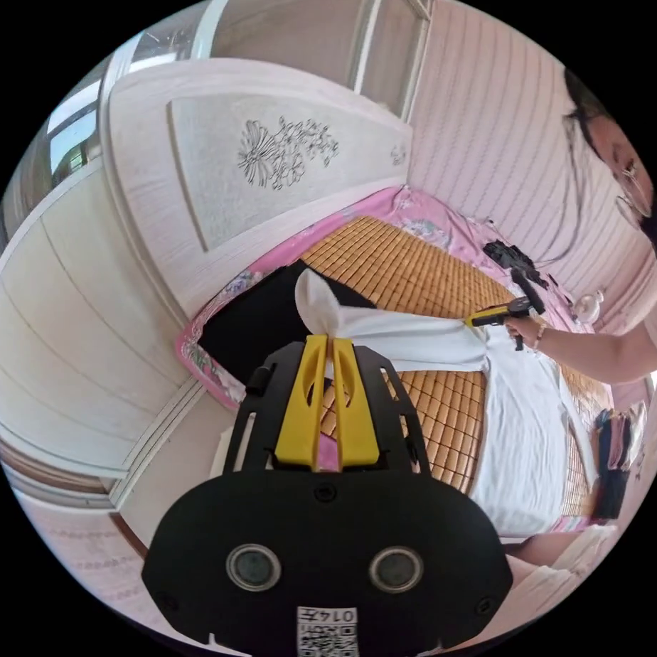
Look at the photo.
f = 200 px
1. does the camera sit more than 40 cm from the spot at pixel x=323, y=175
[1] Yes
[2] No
[1] Yes
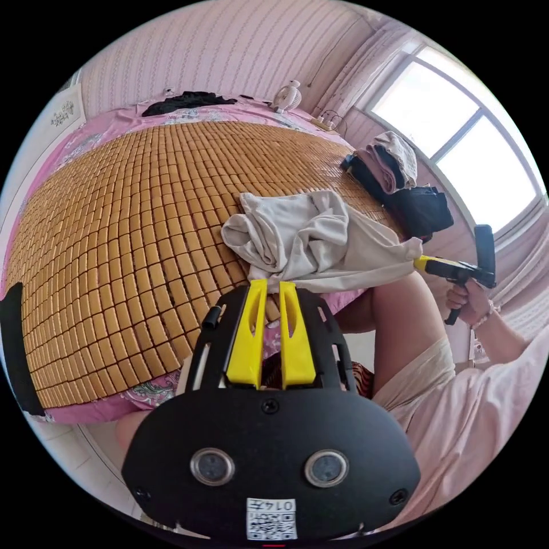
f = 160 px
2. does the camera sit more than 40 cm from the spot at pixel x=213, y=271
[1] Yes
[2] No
[2] No
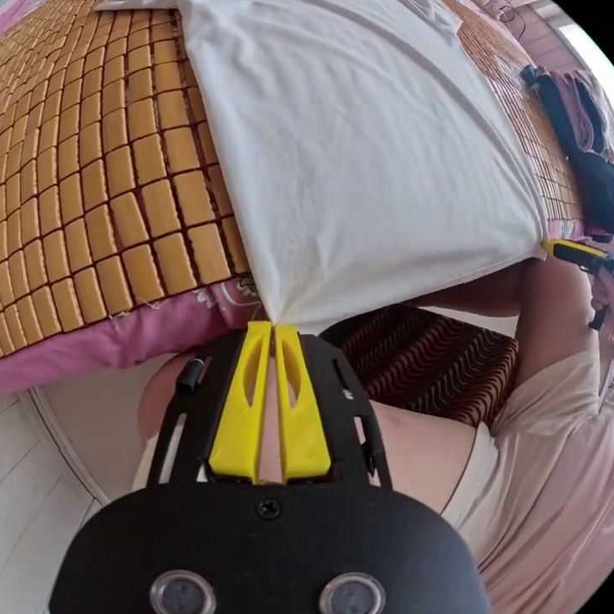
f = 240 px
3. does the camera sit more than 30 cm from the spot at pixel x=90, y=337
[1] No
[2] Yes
[1] No
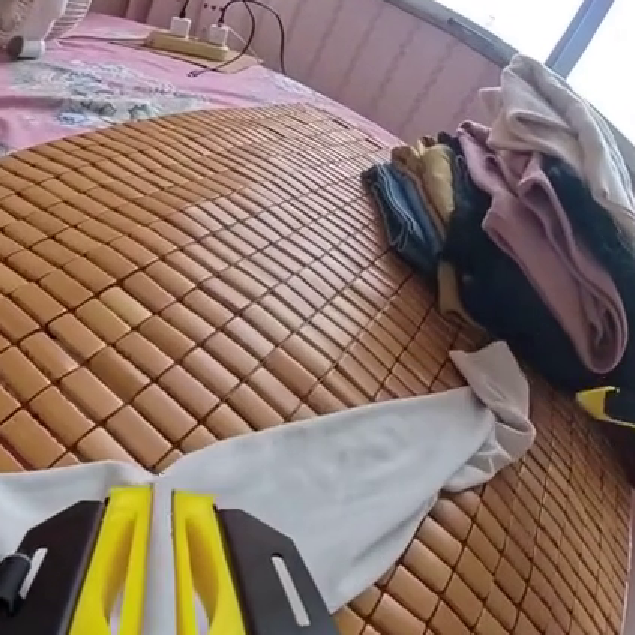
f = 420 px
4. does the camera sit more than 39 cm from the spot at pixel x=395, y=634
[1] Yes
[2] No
[2] No
